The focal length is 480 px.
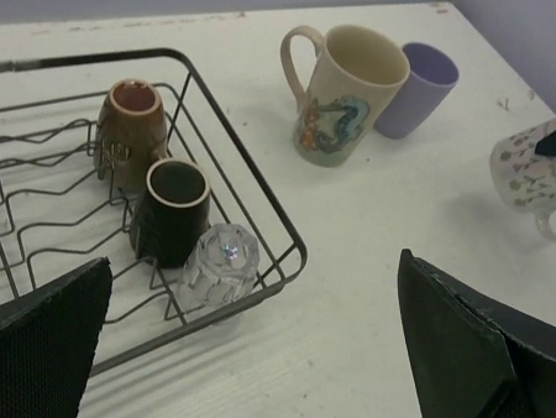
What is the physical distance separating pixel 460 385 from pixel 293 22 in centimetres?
69.7

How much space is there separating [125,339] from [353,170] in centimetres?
32.2

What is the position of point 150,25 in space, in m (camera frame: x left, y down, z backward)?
(0.167, -0.240, -0.629)

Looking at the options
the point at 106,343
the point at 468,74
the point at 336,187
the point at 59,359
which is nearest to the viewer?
the point at 59,359

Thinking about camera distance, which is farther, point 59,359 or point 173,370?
point 173,370

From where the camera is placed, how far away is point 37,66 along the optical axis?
1.282ft

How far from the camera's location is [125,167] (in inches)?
16.68

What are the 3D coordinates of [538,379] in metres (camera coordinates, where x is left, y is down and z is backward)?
(-0.039, 0.025, -0.071)

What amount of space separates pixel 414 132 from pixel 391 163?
78mm

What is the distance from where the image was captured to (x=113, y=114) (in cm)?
39.1

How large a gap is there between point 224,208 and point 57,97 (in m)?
0.221

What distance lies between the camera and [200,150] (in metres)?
0.533

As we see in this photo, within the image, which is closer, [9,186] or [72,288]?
[72,288]

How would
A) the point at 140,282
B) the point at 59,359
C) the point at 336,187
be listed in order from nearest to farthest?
the point at 59,359
the point at 140,282
the point at 336,187

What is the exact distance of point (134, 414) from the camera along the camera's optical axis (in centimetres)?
36.7

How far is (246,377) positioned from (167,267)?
0.115 metres

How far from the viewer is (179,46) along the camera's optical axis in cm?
62.1

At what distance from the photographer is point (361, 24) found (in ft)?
2.533

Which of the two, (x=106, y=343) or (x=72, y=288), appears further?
(x=106, y=343)

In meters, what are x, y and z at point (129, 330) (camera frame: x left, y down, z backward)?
(0.124, 0.102, -0.402)

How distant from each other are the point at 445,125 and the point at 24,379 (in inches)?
26.26

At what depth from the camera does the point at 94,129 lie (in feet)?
1.673

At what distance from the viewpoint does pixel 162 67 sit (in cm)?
59.0
